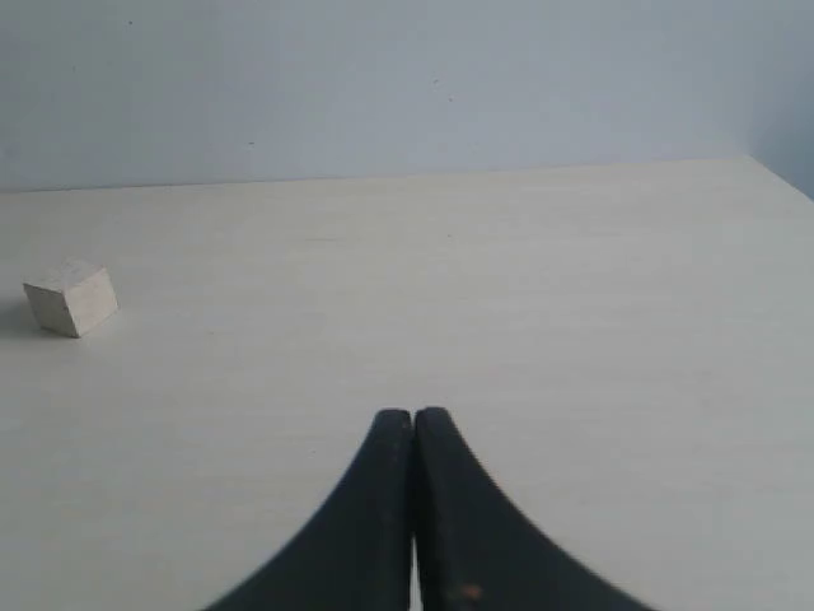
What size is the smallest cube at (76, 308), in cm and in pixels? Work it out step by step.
Actual span: about 5.1 cm
Edges: (60, 266), (86, 333)
Span in the image = sqrt((86 - 60)^2 + (333 - 266)^2) = 72 px
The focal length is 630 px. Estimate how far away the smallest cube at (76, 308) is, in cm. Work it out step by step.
Distance from the camera = focal length * actual span / span in the image = 630 * 5.1 / 72 = 44.6 cm
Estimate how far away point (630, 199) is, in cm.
62.5
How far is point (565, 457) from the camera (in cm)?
34.9
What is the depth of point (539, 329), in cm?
45.0
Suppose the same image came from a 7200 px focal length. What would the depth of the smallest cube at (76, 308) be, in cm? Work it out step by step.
Distance from the camera = focal length * actual span / span in the image = 7200 * 5.1 / 72 = 510.0 cm
